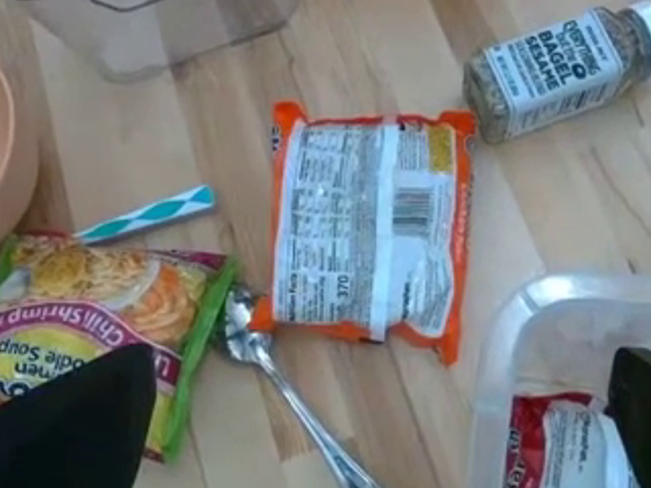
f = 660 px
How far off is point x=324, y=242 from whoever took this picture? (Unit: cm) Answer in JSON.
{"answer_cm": 35.5}
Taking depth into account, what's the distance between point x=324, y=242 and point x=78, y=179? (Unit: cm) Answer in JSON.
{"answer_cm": 18.2}
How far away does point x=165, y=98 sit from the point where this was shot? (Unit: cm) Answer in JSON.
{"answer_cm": 43.9}
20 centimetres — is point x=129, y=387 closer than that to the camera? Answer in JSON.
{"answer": true}
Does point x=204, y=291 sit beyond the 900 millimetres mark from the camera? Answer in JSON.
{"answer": false}
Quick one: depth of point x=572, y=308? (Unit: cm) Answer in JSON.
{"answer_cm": 22.4}
